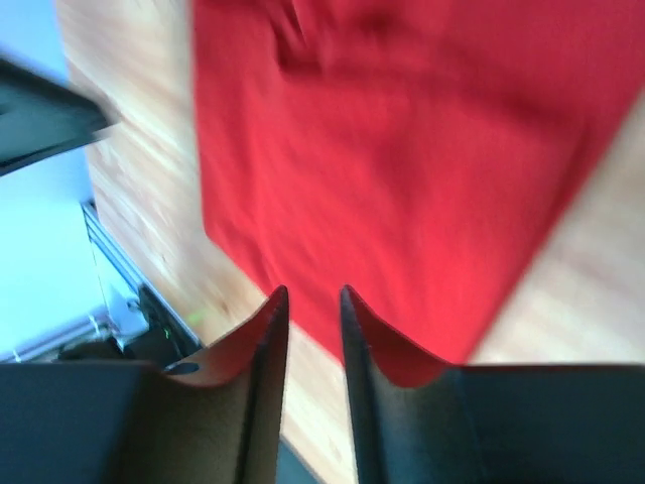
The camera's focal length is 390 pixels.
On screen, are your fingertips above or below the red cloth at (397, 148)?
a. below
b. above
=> a.
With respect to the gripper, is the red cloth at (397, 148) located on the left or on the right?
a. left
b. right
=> b.
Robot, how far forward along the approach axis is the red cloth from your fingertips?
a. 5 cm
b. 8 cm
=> b.
